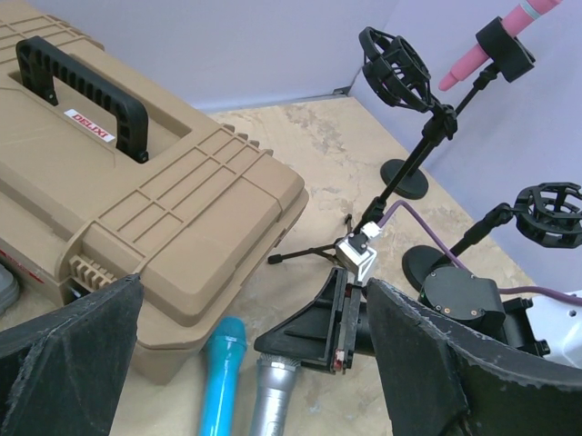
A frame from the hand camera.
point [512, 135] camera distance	31.0 inches
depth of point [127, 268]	11.4 inches
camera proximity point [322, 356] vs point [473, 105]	Point [322, 356]
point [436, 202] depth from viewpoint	33.5 inches
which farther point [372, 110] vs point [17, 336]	Point [372, 110]
